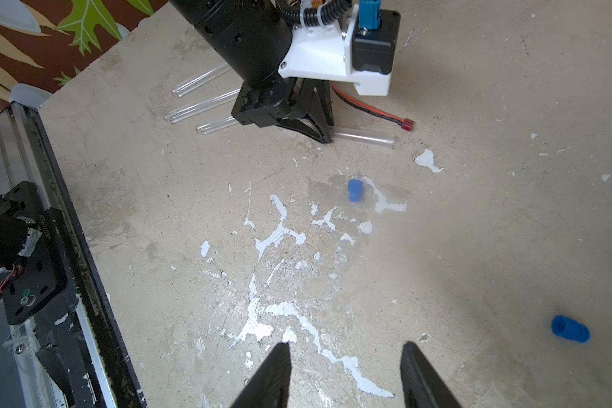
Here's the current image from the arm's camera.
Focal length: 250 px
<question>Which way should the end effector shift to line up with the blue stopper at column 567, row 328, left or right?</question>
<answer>From what I can see, right.</answer>
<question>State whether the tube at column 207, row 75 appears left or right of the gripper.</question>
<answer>Left, I think.</answer>
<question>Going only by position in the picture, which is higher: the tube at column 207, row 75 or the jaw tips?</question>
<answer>In the picture, the tube at column 207, row 75 appears higher than the jaw tips.</answer>
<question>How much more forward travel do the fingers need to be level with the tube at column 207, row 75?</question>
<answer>367 mm ahead.</answer>
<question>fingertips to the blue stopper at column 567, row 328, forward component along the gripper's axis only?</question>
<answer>The blue stopper at column 567, row 328 is 75 mm ahead.</answer>
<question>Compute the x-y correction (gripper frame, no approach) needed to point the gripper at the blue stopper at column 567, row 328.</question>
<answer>Move the gripper 176 mm right and 72 mm down.</answer>
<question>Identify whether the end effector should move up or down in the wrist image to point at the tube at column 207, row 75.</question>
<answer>Camera frame says up.</answer>
